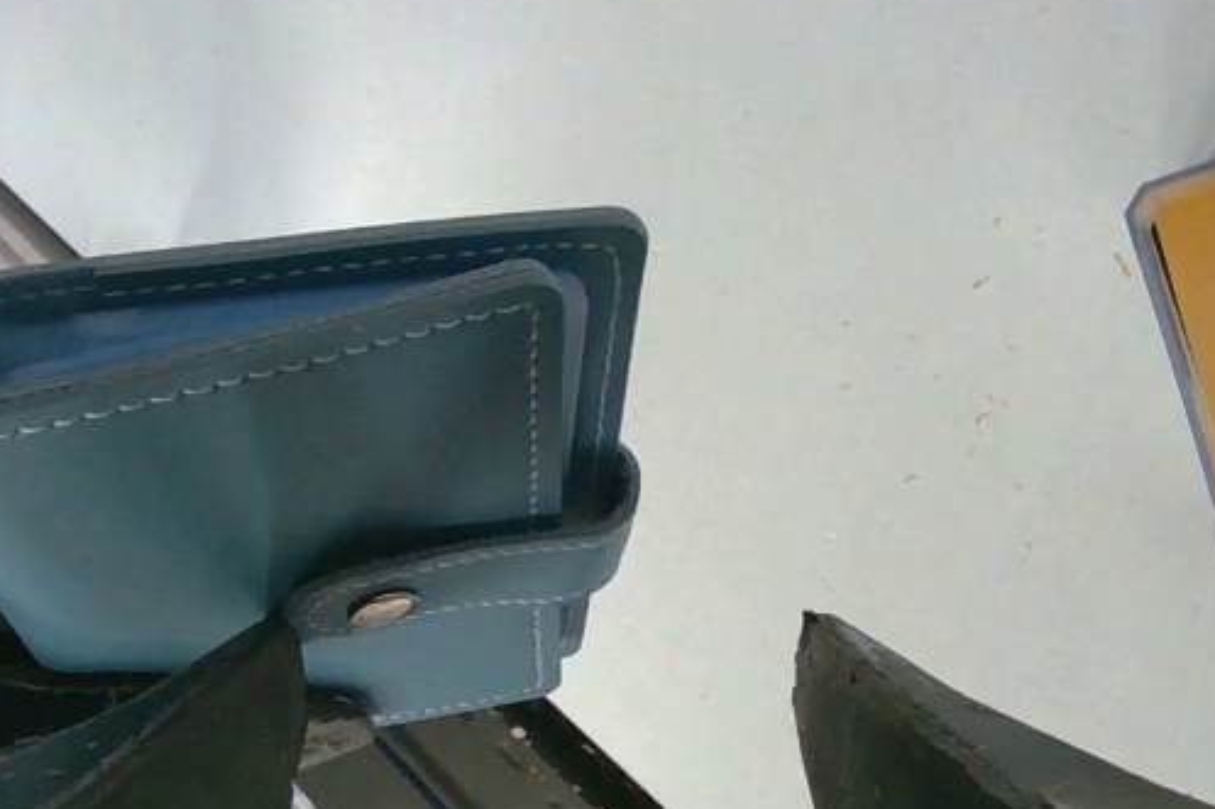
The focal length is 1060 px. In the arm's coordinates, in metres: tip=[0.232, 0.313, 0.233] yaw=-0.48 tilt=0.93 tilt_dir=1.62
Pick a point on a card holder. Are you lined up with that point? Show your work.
Card holder: pixel (221, 436)
Going straight down, the gripper lands at: (583, 623)
Gap right in the picture ≈ -0.005 m
Gap up in the picture ≈ 0.030 m
Picture right, in the arm's axes = (cos(yaw), sin(yaw)) = (cos(-0.48), sin(-0.48)) = (0.887, -0.462)
Picture up, in the arm's axes = (-sin(yaw), cos(yaw)) = (0.462, 0.887)
Move = gap right · picture right + gap up · picture up = -0.005 · (0.887, -0.462) + 0.030 · (0.462, 0.887) = (0.009, 0.029) m
New position = tip + move = (0.232, 0.313) + (0.009, 0.029) = (0.241, 0.342) m
Distance to move = √(0.009² + 0.029²) = 0.030 m
Lined up (within 0.02 m)? 0.030 ≥ 0.02, so no
